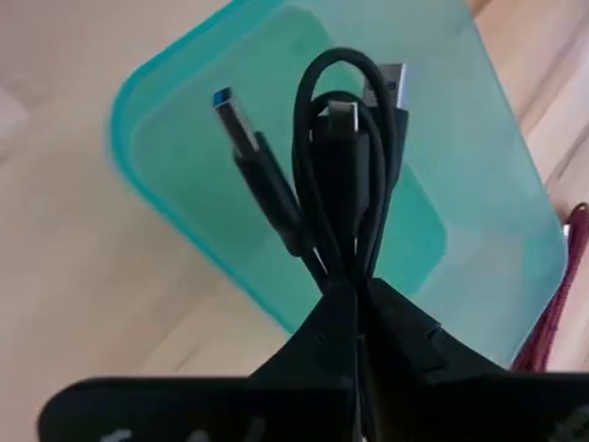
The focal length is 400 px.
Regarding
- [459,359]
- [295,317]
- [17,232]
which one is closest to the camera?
[459,359]

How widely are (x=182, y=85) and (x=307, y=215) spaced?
8.4 cm

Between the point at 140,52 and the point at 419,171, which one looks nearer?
the point at 140,52

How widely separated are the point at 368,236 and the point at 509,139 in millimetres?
204

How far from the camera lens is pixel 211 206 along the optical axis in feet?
0.547

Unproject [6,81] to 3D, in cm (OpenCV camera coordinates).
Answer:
(-9.1, -4.4, 13.2)

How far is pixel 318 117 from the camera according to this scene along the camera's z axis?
105 millimetres

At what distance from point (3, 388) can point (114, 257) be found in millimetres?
56

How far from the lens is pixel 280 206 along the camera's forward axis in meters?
0.109

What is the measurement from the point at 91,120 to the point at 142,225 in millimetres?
41

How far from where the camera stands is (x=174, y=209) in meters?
0.160

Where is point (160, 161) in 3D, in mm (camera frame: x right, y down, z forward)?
(-51, -23, 155)

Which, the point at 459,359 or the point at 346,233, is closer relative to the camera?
the point at 459,359

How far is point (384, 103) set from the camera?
10.5cm

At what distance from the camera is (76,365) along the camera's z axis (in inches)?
5.95

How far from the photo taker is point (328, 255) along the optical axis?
0.106m

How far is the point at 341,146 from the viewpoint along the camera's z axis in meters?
0.100

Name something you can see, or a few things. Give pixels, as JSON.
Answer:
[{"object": "looped black cable", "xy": [331, 160]}]
